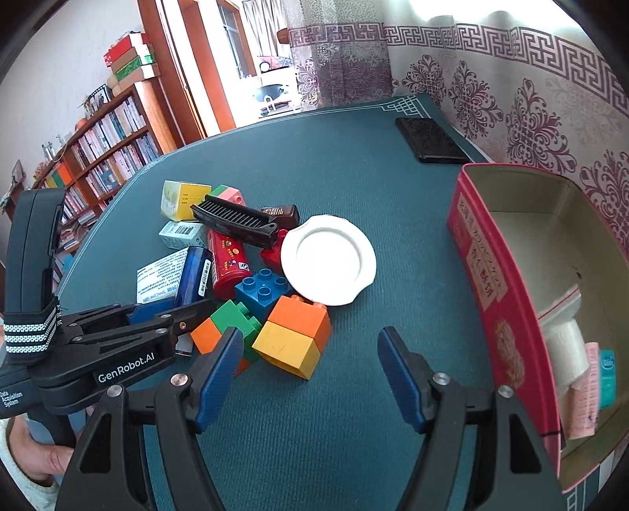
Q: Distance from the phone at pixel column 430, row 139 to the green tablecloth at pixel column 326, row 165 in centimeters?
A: 16.8
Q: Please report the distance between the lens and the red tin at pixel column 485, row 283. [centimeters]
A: 13.4
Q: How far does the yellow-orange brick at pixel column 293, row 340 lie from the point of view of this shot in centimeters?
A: 13.1
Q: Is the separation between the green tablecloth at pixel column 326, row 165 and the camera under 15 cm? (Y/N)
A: N
